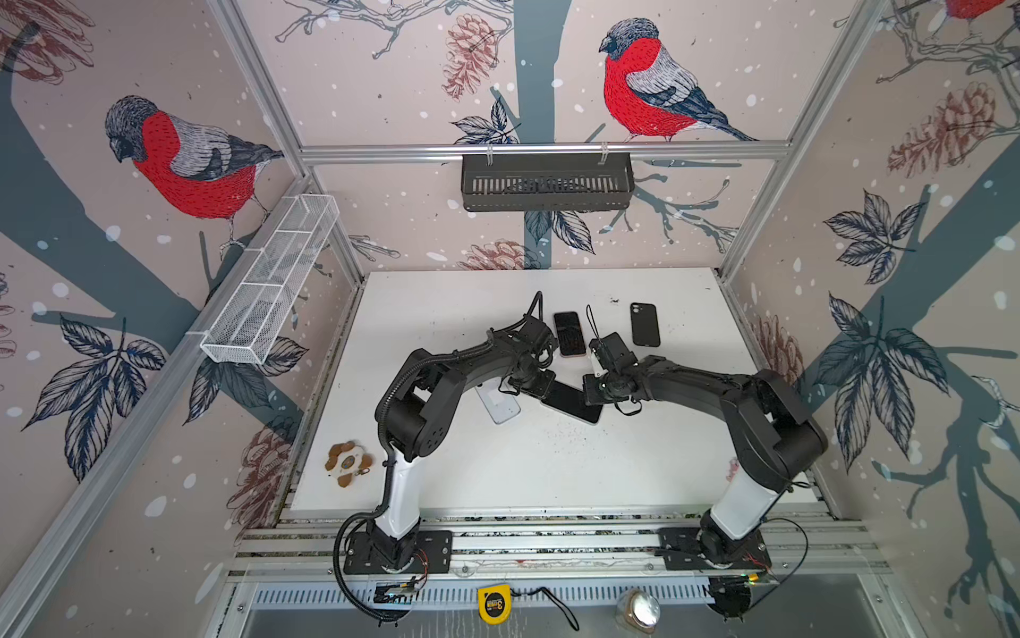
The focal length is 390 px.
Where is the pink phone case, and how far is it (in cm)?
(571, 338), 108.5 cm
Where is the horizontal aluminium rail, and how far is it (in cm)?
(551, 150), 97.2 cm
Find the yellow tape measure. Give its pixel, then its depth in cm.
(490, 598), 68.2 cm
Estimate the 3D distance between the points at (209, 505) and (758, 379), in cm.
98.4
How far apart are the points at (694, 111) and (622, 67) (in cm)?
20.8
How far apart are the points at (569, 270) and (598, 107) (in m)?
0.504
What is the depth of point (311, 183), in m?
0.983
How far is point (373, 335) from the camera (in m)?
1.093
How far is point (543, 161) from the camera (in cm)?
94.1
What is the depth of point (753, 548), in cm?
74.5
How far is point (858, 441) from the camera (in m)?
0.773
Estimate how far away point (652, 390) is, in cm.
65.8
